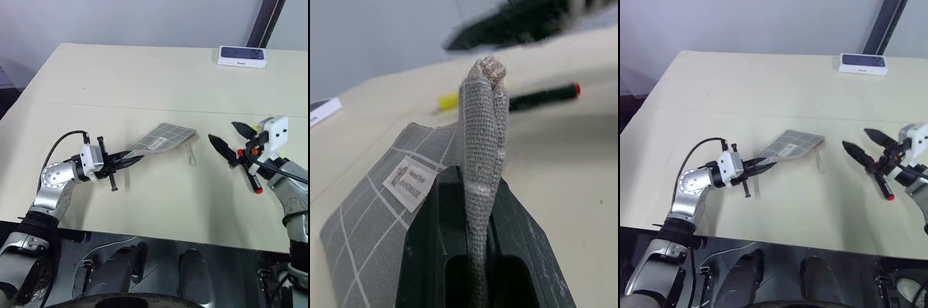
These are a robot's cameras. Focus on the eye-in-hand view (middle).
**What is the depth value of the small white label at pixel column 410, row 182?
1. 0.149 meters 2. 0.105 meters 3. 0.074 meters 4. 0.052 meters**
1.

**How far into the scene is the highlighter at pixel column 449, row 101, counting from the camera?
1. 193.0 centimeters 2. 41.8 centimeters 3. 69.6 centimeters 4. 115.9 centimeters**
2.

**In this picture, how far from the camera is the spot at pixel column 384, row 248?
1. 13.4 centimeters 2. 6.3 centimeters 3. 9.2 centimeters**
1.

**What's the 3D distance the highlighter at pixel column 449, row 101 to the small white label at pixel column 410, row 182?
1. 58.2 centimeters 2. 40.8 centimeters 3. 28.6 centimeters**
3.

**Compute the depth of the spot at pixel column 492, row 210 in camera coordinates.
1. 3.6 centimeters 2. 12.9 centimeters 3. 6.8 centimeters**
3.

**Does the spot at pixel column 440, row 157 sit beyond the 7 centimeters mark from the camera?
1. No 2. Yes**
2.

